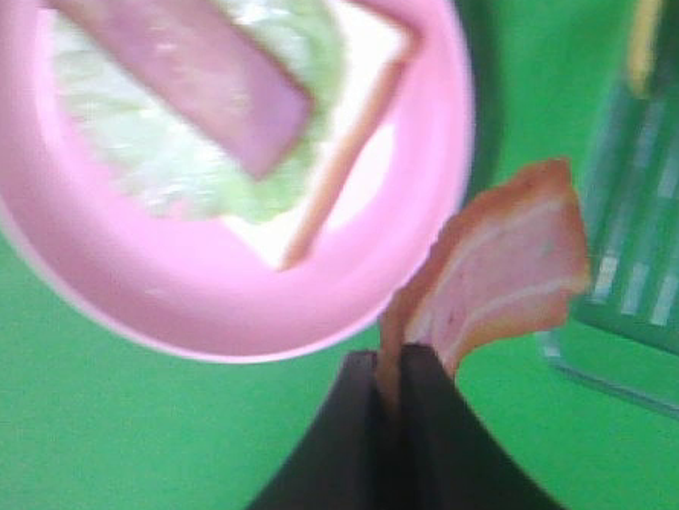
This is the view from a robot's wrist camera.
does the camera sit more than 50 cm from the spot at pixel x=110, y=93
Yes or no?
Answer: no
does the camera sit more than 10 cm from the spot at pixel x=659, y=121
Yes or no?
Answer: yes
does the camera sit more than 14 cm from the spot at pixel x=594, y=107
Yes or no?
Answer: yes
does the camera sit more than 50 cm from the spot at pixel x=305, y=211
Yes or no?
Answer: no
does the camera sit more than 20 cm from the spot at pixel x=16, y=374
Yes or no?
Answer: yes
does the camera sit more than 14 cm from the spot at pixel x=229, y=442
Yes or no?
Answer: yes
